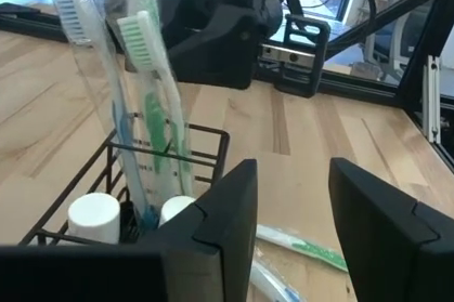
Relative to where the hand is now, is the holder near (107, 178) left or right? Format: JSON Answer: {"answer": "left"}
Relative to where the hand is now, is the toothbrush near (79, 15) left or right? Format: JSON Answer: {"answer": "left"}
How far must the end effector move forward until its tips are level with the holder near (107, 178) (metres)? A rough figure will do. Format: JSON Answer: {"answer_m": 0.10}
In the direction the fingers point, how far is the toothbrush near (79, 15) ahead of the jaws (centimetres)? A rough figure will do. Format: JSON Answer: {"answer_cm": 8}
